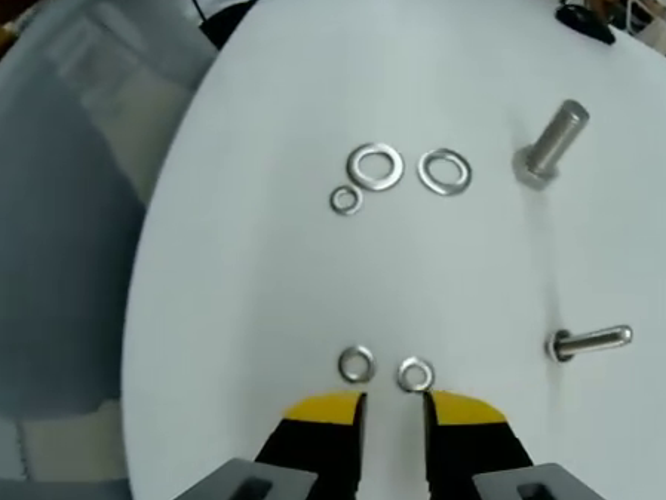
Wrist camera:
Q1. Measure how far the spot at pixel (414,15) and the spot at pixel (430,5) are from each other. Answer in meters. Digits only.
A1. 0.043

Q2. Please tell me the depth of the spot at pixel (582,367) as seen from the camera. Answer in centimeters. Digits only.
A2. 13.2

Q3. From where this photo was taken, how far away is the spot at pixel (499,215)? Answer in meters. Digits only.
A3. 0.171

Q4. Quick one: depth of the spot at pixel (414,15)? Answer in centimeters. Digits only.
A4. 26.3

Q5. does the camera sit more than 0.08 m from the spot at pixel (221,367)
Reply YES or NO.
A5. YES

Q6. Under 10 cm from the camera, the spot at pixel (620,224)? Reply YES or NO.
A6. NO

